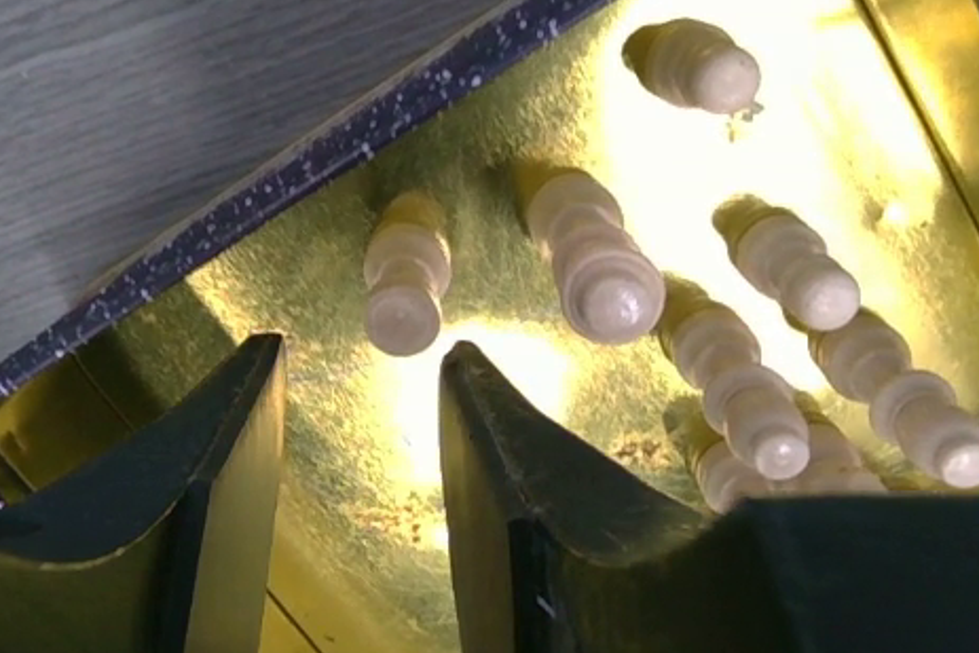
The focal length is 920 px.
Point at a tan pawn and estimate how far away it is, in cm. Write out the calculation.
Location: (605, 277)
Edges: (556, 281), (630, 236)
Size in the image = sqrt((630 - 556)^2 + (281 - 236)^2) = 87 px
Actual size ≈ 1.3 cm
Depth = focal length * actual size / size in the image = 920 * 1.3 / 87 = 13.7 cm
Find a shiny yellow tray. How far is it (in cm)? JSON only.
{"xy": [910, 132], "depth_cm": 17.1}
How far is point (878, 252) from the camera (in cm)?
18.0
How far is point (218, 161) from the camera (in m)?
0.185
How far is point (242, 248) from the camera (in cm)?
18.7
